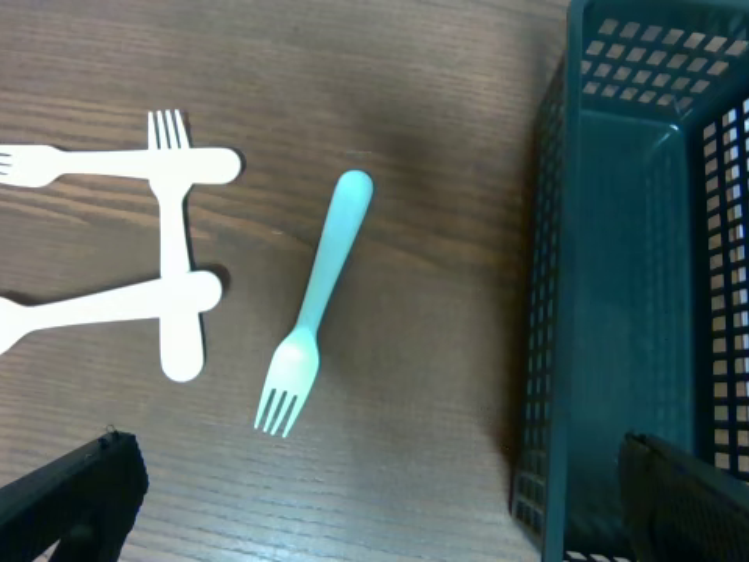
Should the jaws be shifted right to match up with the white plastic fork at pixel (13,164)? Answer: Nope
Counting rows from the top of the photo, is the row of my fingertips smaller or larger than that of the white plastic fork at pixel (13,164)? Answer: The row number is larger for the fingertips.
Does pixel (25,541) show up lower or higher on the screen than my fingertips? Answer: Pixel (25,541) is lower in the photo.
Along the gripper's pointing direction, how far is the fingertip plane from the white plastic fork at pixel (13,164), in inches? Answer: Still 9.0 in.
